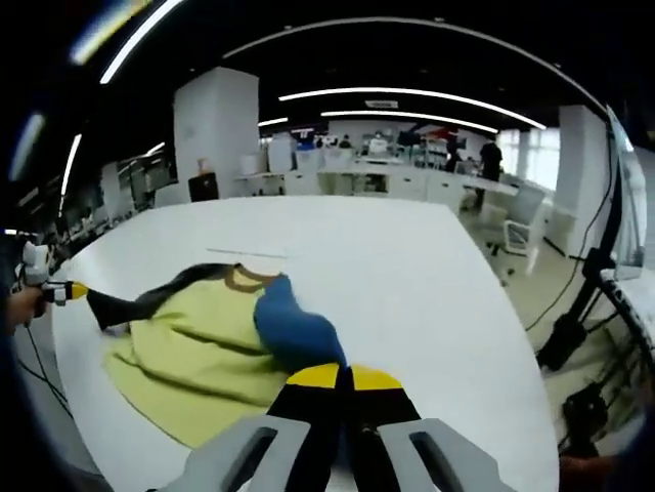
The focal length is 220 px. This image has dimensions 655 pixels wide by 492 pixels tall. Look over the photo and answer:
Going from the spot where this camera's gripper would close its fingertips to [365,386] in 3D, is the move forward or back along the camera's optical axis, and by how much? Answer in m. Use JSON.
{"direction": "back", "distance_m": 0.045}

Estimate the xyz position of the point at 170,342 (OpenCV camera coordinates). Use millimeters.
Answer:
(-259, 121, 242)

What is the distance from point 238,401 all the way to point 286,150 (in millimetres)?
2549

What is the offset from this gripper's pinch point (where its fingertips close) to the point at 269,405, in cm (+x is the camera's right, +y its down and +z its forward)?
(-8.5, 9.3, 5.7)

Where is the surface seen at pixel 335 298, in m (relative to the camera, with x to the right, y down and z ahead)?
(-0.007, 0.057, 0.350)

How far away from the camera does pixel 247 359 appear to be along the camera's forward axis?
0.232m

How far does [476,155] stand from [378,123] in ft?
9.281

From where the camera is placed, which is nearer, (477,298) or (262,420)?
(262,420)

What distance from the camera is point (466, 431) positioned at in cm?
14.5

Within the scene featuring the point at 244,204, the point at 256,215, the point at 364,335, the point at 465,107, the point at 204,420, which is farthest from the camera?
the point at 465,107

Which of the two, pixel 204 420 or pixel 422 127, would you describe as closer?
pixel 204 420

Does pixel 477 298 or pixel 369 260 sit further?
pixel 369 260

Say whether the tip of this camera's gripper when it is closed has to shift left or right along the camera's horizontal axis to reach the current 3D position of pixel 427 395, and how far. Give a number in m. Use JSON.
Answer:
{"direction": "right", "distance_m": 0.085}

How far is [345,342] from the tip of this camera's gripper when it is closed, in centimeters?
15.1

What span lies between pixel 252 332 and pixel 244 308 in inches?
2.62

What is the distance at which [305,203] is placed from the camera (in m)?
0.891

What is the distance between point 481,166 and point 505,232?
308.8 centimetres

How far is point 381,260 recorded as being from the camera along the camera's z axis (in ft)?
1.497

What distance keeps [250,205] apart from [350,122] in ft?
19.220

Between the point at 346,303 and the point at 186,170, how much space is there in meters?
3.353

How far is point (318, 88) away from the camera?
374.6 cm

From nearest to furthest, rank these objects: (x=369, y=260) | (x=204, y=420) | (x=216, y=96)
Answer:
1. (x=204, y=420)
2. (x=369, y=260)
3. (x=216, y=96)

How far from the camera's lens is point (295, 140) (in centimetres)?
227.9

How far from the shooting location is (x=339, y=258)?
467 millimetres

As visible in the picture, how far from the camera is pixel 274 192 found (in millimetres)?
3130

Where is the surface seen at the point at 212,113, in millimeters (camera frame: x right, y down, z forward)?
(-1685, -1995, 1986)

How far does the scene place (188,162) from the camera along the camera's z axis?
2.318m
